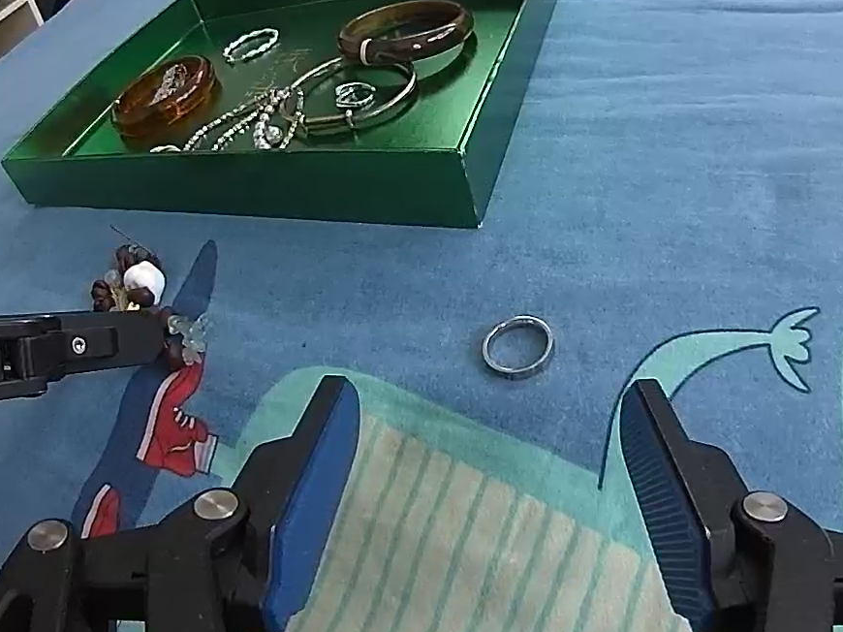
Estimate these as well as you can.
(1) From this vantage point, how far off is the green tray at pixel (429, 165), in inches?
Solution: 7.7 in
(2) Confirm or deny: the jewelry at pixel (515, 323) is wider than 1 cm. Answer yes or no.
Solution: yes
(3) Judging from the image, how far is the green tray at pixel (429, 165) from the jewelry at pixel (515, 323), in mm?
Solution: 59 mm
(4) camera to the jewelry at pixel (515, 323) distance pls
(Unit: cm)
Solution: 17.9 cm
